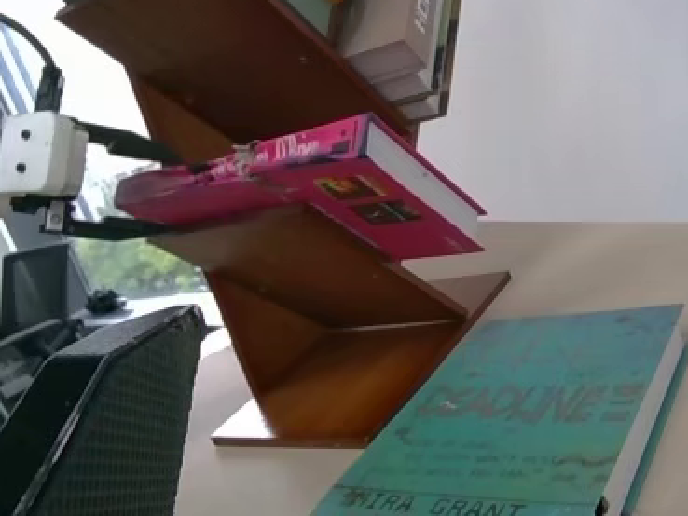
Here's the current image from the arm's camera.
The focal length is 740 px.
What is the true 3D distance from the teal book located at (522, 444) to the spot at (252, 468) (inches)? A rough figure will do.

About 9 in, straight-line.

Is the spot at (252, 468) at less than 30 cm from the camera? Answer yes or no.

no

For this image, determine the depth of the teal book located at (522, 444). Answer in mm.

The teal book located at (522, 444) sits about 400 mm away.

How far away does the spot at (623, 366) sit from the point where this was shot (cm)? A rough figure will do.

Roughly 44 cm.

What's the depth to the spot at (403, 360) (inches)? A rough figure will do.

About 25 in from the camera.

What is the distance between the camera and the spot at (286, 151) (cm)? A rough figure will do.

About 46 cm.

